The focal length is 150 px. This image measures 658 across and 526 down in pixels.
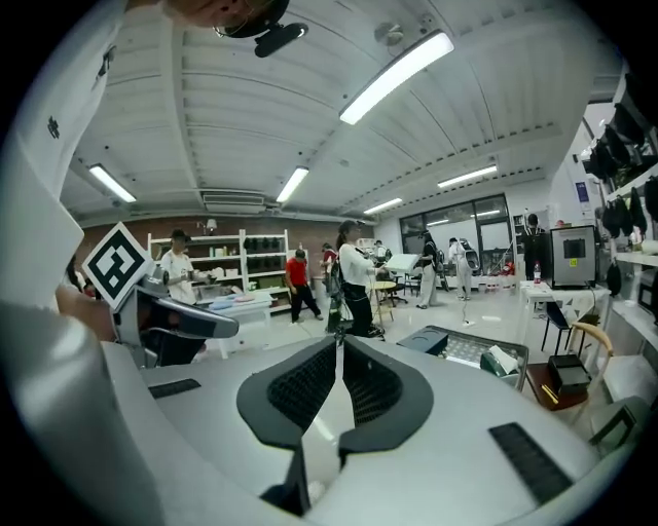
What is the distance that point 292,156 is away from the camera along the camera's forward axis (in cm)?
219.7

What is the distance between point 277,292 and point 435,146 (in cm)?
431.7

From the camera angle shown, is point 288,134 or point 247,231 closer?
point 288,134

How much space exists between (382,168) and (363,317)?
2.808 m

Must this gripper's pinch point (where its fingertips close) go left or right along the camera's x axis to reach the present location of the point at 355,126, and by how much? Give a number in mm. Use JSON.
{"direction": "right", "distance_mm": 248}

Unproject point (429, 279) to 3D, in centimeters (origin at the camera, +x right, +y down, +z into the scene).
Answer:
(192.3, 37.0, 286.9)

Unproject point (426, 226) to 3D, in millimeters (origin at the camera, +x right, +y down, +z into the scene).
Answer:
(2980, -1151, 4579)

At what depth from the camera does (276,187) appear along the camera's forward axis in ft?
10.139

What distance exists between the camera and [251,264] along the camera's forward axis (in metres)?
3.115

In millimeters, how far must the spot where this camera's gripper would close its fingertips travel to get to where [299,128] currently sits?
2388

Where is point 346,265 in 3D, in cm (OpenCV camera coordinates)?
(11.9, 3.7, 148.7)

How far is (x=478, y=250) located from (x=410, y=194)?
2462 millimetres

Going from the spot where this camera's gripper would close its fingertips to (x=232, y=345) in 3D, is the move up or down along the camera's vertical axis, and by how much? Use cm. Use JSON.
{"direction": "down", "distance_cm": 115.1}

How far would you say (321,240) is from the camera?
15.267 ft

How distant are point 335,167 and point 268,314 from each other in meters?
2.695

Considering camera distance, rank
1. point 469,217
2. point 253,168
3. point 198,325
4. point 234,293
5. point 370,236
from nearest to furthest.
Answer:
point 198,325 < point 253,168 < point 234,293 < point 469,217 < point 370,236

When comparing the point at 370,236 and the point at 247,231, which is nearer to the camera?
the point at 247,231

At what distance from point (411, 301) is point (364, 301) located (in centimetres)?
248.3

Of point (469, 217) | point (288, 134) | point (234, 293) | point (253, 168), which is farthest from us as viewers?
point (469, 217)

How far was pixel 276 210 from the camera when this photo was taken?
145.68 inches

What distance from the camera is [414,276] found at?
4.178 metres

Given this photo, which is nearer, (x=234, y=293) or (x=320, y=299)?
(x=234, y=293)

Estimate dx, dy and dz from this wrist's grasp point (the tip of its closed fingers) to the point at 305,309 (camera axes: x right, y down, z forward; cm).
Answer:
(-69.3, 111.9, 355.6)

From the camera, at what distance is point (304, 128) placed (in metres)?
1.643

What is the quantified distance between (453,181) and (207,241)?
5.298 meters

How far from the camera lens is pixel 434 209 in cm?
424.5

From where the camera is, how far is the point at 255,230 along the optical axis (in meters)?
3.696
